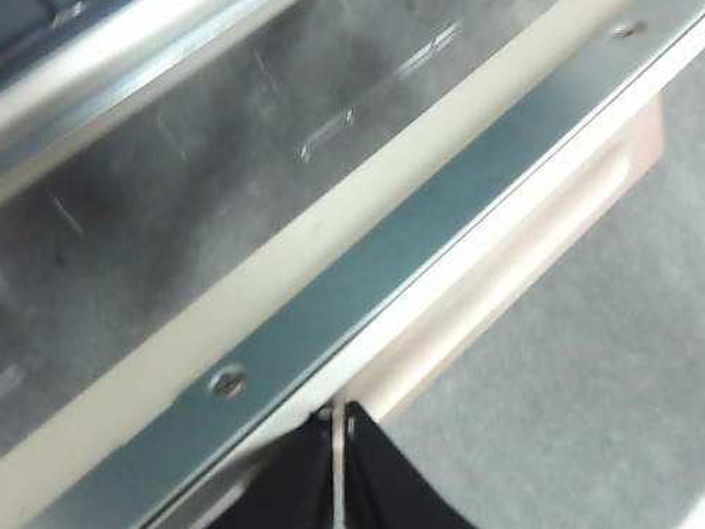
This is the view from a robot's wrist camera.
Of the spot at pixel (353, 157) and the spot at pixel (7, 322), the one sitting further away is the spot at pixel (353, 157).
Compared with the spot at pixel (96, 493), the spot at pixel (335, 152) is farther from the lens by 17.4 cm.
The z-distance from the camera to the spot at pixel (275, 63) is 28.8 cm.
The 3D distance between the spot at pixel (190, 289) and the spot at pixel (353, 157) comes to 9.2 cm.
From the spot at pixel (275, 63) to the spot at pixel (478, 269) it is 16.6 cm.
Relative to the camera, the spot at pixel (478, 269) sits at a depth of 16.5 cm.
